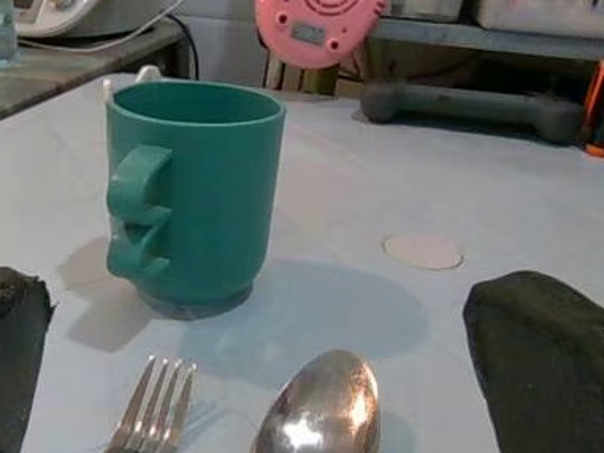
more distant of point (322, 428) / point (265, 144) - Point (265, 144)
estimated 3D distance, point (322, 428) to point (544, 330) - 13.9 cm
more remote of point (519, 368) and point (76, 137) - Point (76, 137)
point (544, 330) z distance from camera - 8.4 cm
farther one between point (557, 187) and point (436, 2) - Point (436, 2)
d(point (519, 368), point (557, 187)) - 45.3 cm
